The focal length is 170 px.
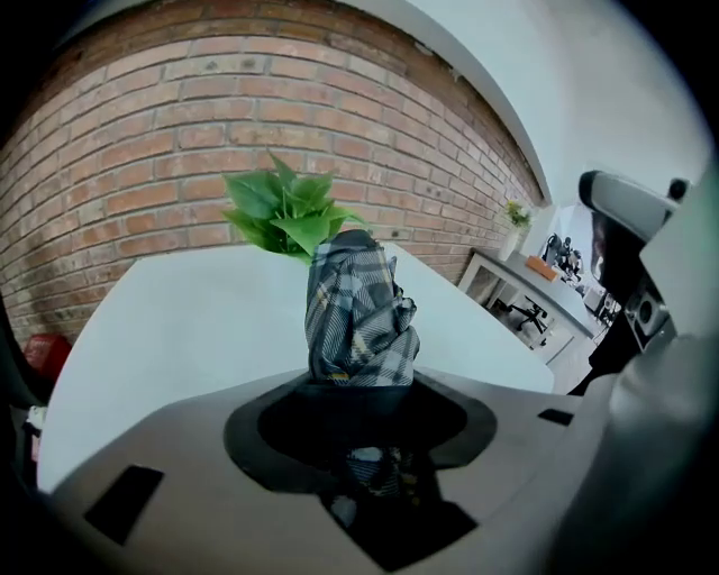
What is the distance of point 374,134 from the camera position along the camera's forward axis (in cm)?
38.6

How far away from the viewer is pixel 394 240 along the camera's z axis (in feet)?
2.101

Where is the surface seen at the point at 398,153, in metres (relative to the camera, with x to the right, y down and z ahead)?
(0.120, -0.418, 0.446)

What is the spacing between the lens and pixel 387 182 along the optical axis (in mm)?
491

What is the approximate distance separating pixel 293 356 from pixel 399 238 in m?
0.575

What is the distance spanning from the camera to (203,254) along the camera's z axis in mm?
346

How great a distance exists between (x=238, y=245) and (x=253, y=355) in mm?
355

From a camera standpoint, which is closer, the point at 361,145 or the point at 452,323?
the point at 452,323

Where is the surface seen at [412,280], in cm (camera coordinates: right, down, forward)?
(13.5, -1.6, 42.1)

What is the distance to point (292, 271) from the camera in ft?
1.190

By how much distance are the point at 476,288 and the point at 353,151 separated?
1.483 meters

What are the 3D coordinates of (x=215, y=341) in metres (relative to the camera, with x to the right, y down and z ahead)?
(-0.206, 0.079, 0.192)

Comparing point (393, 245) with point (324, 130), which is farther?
point (393, 245)

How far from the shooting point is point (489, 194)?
750 mm

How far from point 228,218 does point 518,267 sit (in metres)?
1.304

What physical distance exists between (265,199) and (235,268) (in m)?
0.246

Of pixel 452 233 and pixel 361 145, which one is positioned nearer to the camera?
pixel 361 145

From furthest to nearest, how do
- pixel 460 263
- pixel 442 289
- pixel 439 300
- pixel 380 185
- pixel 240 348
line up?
pixel 460 263, pixel 380 185, pixel 442 289, pixel 439 300, pixel 240 348

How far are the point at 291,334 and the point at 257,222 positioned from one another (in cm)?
15.7

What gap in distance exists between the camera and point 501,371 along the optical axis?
0.729 feet

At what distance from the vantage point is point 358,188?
0.466 m

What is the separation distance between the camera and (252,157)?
11.98 inches

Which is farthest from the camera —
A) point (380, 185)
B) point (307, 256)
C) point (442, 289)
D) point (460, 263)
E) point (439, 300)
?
point (460, 263)
